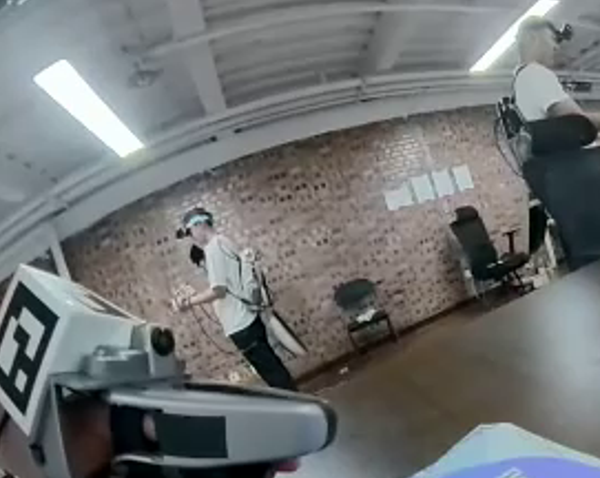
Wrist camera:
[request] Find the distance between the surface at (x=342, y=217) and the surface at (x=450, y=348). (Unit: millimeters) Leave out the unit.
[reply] 3423
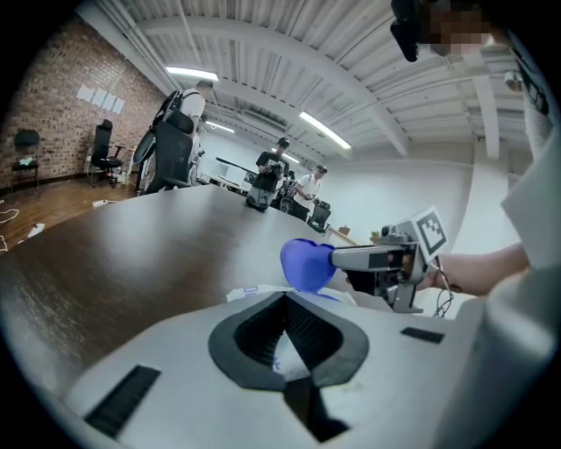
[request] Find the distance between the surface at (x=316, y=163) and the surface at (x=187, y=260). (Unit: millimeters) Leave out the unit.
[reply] 5623
